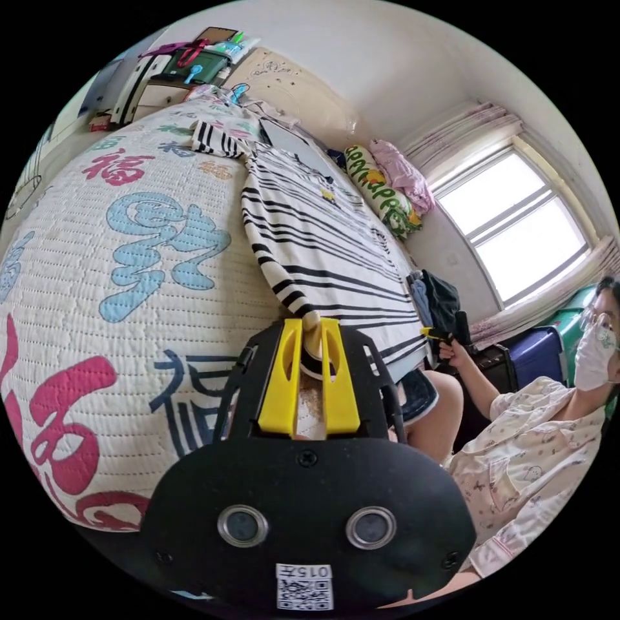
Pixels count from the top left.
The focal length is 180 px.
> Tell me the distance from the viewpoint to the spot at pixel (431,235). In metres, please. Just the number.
1.85
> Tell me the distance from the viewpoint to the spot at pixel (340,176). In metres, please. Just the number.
1.40
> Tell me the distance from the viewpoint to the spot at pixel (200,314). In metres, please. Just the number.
0.19
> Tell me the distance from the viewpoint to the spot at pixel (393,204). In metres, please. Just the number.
1.51
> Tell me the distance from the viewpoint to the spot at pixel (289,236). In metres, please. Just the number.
0.35
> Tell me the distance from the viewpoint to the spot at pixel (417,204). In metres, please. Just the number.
1.65
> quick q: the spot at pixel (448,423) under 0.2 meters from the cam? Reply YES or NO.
NO
